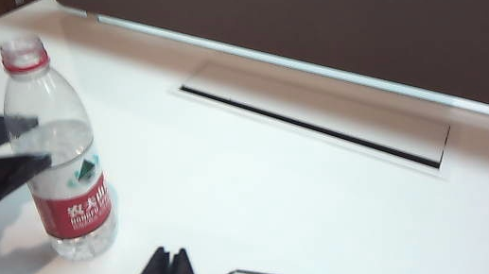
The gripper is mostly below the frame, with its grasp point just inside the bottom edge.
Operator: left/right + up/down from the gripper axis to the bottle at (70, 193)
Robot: Go 4.4 inches to the left and 6.7 inches down.
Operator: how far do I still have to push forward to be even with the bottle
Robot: 7.8 inches.
